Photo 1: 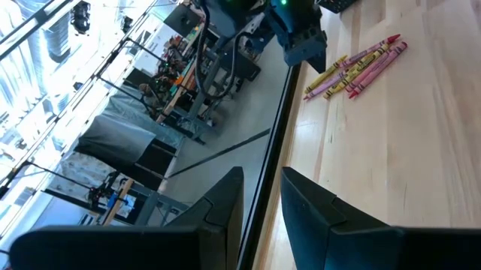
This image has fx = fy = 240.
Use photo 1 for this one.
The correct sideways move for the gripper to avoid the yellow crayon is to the left.
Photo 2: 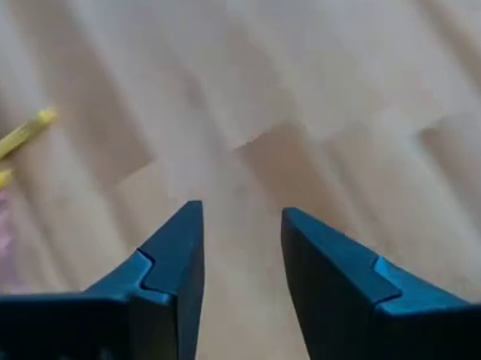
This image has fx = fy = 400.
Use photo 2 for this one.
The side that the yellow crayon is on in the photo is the left.
